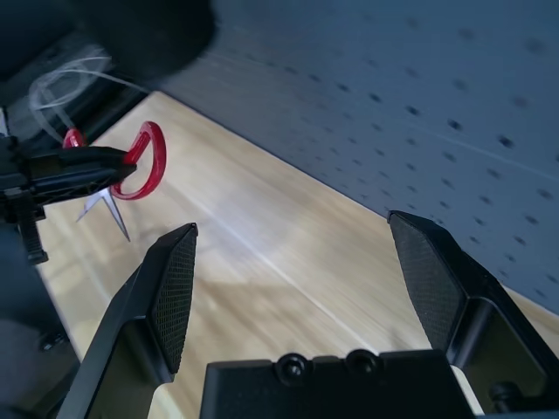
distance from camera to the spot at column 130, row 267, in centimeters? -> 36.2
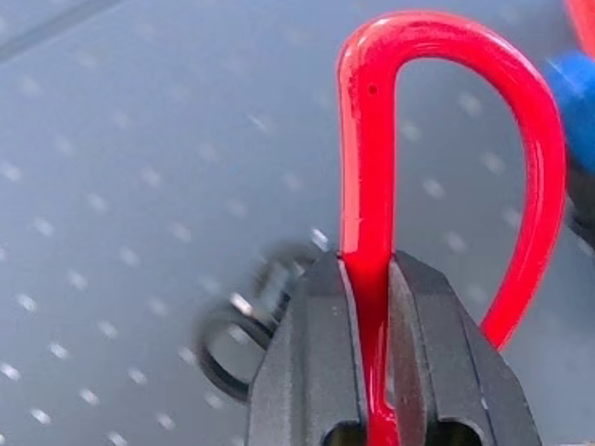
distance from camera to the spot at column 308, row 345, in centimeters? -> 9.7
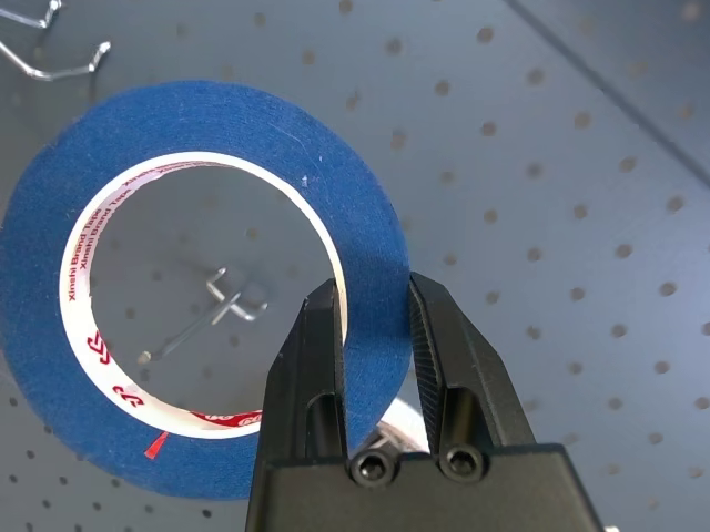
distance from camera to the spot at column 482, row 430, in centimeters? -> 7.9
